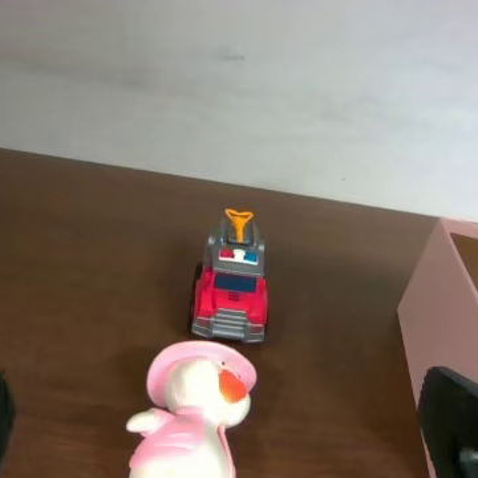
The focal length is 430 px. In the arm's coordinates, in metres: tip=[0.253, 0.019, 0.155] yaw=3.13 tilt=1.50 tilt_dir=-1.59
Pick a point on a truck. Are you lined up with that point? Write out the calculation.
Truck: pixel (231, 286)
Spot straight below the gripper: below the picture
Gap right in the picture ≈ 0.027 m
Gap up in the picture ≈ 0.195 m
Picture right, in the arm's axes = (cos(yaw), sin(yaw)) = (cos(3.13), sin(3.13)) = (-1.000, 0.012)
Picture up, in the arm's axes = (-sin(yaw), cos(yaw)) = (-0.012, -1.000)
Move = gap right * picture right + gap up * picture up = 0.027 * (-1.000, 0.012) + 0.195 * (-0.012, -1.000) = (-0.029, -0.195) m
Target = tip + move = (0.253, 0.019) + (-0.029, -0.195) = (0.224, -0.176) m
Distance to move = sqrt((-0.029)^2 + (-0.195)^2) = 0.197 m
Lined up (within 0.02 m)? 0.197 >= 0.02, so no
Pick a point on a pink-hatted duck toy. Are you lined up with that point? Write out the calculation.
Pink-hatted duck toy: pixel (201, 376)
Spot straight below the gripper: below the picture
Gap right in the picture ≈ 0.007 m
Gap up in the picture ≈ 0.102 m
Picture right, in the arm's axes = (cos(yaw), sin(yaw)) = (cos(3.13), sin(3.13)) = (-1.000, 0.012)
Picture up, in the arm's axes = (-sin(yaw), cos(yaw)) = (-0.012, -1.000)
Move = gap right * picture right + gap up * picture up = 0.007 * (-1.000, 0.012) + 0.102 * (-0.012, -1.000) = (-0.008, -0.102) m
Target = tip + move = (0.253, 0.019) + (-0.008, -0.102) = (0.245, -0.083) m
Distance to move = sqrt((-0.008)^2 + (-0.102)^2) = 0.102 m
Lined up (within 0.02 m)? 0.102 >= 0.02, so no
